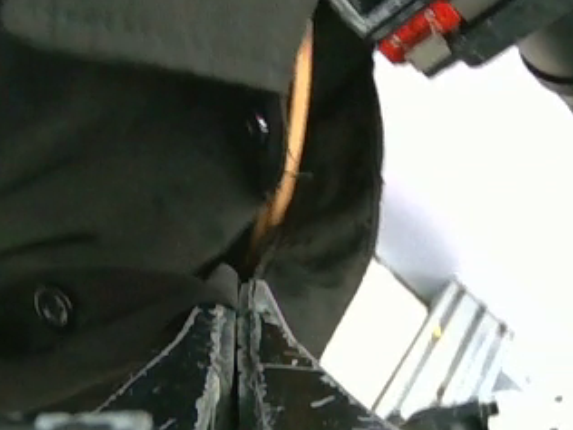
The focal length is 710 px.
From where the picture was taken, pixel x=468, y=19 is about 169 millimetres away.
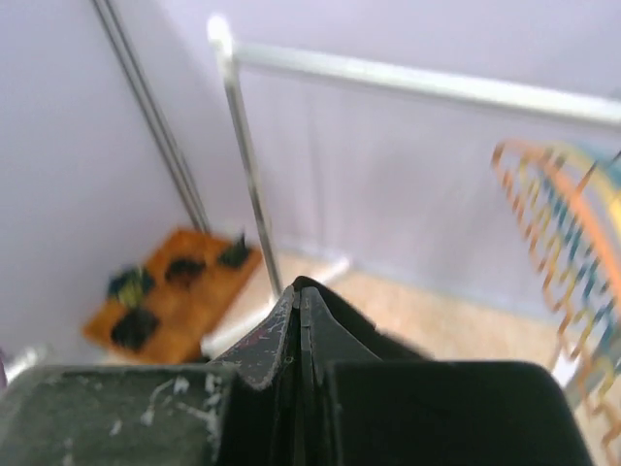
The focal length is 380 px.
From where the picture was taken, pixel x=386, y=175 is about 720 millimetres away.
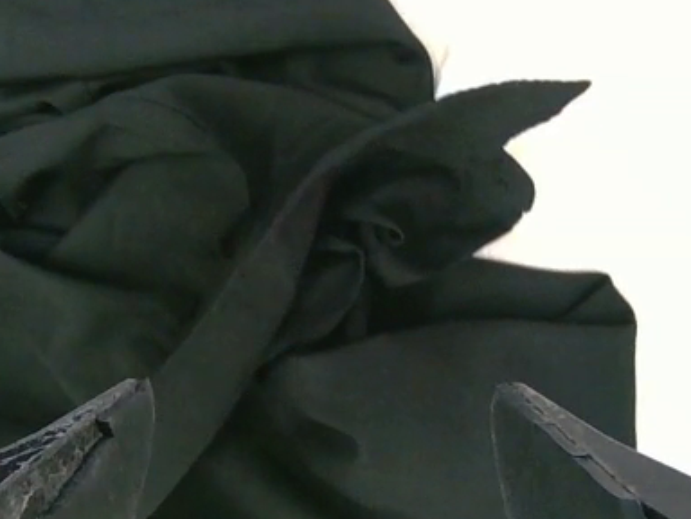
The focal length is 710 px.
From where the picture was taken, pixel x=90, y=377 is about 277 millimetres away.
